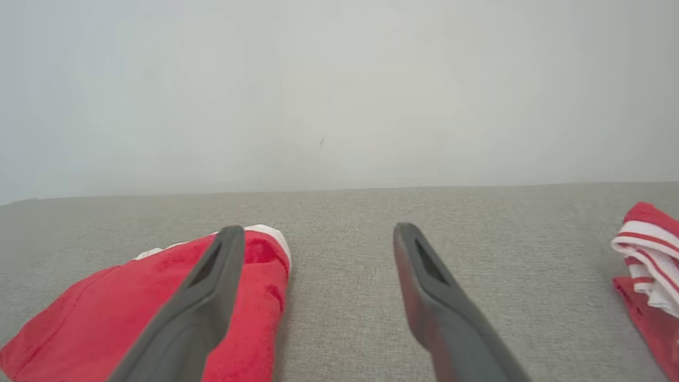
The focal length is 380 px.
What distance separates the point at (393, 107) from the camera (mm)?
581mm
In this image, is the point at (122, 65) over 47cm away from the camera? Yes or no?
Yes
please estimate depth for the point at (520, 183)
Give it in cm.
59.6cm
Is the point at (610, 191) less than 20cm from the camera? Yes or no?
No
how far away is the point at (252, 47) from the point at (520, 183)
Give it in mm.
463mm
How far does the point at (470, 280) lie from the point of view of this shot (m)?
0.278m
